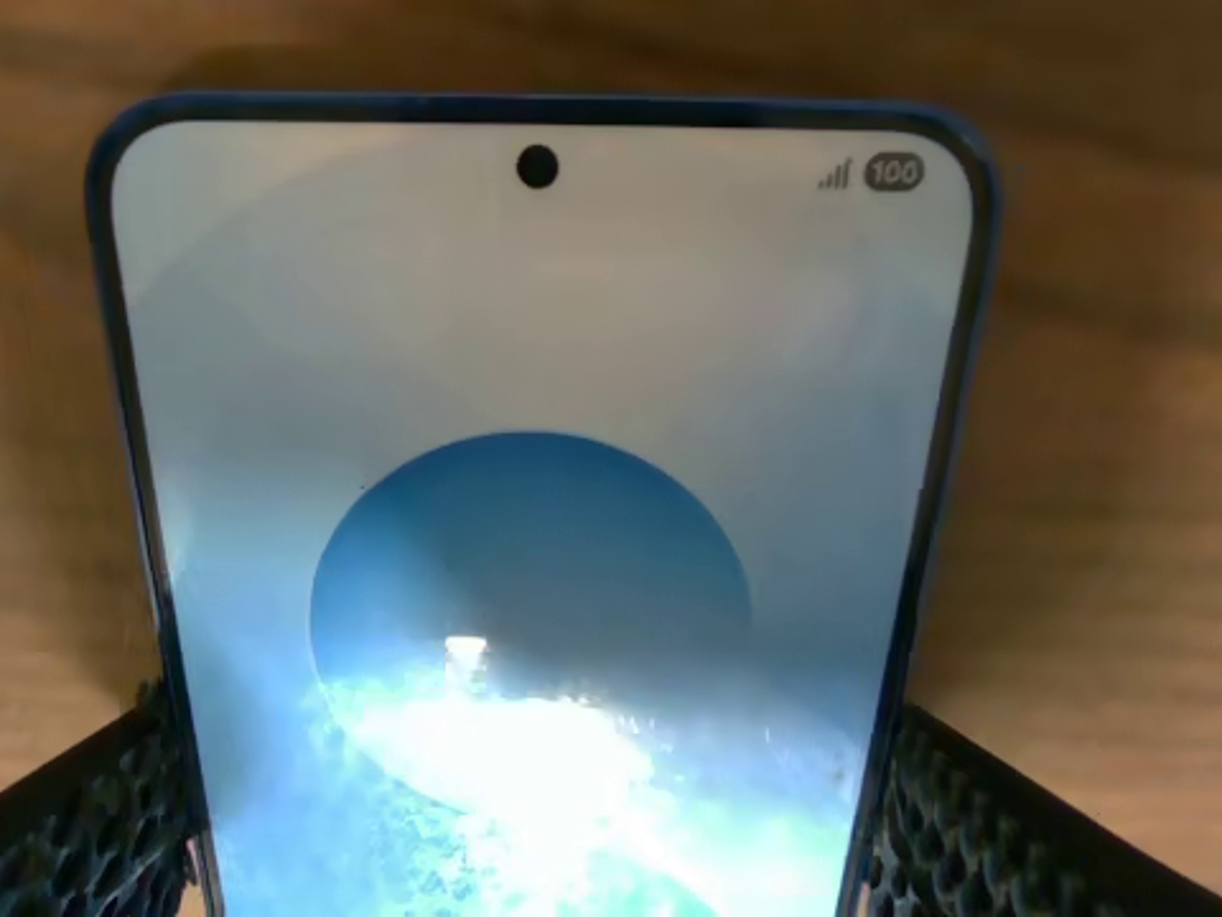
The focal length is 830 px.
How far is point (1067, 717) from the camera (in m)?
0.094
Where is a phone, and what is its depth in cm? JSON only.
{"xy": [540, 485], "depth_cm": 7.4}
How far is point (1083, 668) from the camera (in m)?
0.091
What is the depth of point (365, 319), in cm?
6.9
